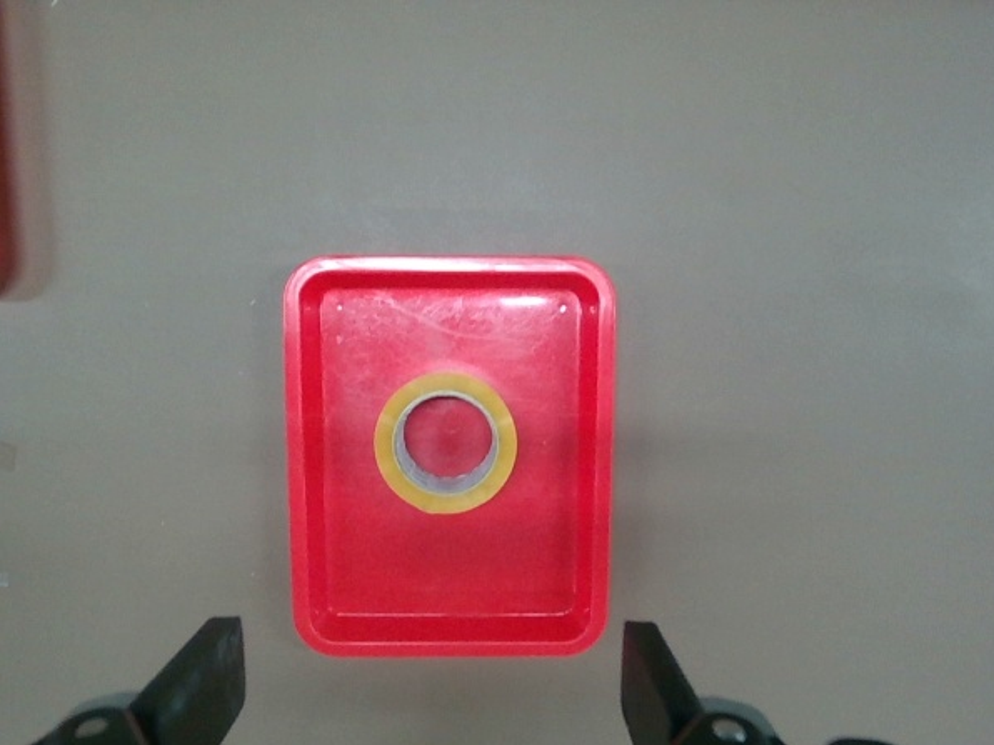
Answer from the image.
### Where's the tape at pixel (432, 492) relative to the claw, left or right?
Left.

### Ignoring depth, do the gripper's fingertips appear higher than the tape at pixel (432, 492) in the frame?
No.

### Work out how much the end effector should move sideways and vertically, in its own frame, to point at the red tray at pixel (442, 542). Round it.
Left by 1in / down by 4in.

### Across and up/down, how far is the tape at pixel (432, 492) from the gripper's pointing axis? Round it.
Left by 1in / down by 2in.

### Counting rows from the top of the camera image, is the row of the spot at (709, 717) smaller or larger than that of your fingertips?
Larger.

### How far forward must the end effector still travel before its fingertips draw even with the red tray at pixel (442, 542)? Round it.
Approximately 15in.

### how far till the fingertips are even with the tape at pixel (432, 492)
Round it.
Approximately 13in.

